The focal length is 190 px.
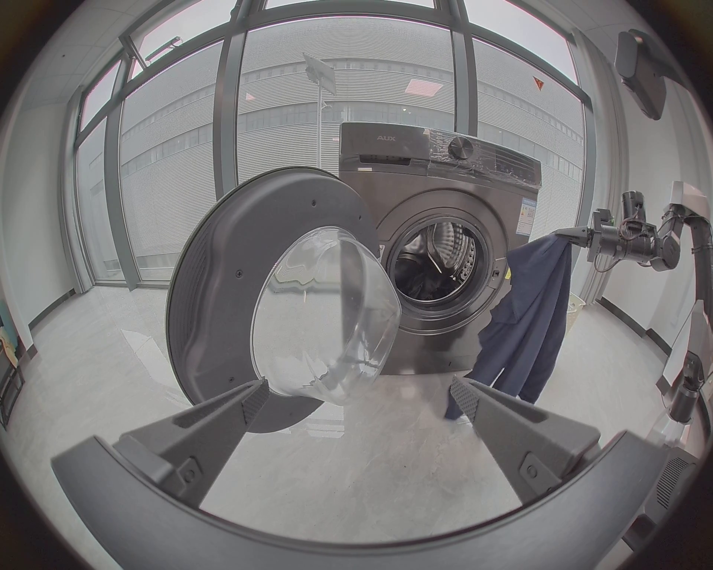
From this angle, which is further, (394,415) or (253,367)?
(394,415)

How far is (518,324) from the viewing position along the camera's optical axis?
34.0 cm

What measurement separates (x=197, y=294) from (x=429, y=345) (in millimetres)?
681

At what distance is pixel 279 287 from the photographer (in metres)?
0.21

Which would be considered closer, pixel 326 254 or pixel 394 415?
pixel 326 254

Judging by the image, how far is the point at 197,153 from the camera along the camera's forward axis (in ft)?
2.75

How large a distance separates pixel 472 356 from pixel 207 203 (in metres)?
1.67

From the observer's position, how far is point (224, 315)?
0.16m

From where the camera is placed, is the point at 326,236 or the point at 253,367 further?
the point at 326,236

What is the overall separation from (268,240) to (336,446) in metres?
0.61

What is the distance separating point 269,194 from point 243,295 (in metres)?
0.11

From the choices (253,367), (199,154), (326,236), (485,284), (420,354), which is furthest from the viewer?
(199,154)

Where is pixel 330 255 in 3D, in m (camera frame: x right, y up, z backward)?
(-0.035, 0.039, -0.256)

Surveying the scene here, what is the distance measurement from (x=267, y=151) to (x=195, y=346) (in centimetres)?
130.5

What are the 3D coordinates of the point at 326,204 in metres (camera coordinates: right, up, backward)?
(-0.041, 0.110, -0.254)

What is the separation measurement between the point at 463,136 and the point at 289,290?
1.716 feet

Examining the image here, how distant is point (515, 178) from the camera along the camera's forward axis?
1.263 ft

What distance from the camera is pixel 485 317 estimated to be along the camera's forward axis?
1.951 feet

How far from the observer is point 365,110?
91.7 cm

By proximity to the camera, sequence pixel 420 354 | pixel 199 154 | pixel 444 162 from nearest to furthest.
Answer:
pixel 444 162 → pixel 420 354 → pixel 199 154

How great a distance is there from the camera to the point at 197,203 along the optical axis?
98.9 cm

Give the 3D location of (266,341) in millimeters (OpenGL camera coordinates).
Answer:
(-106, -68, -210)

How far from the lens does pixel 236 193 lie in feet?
0.53
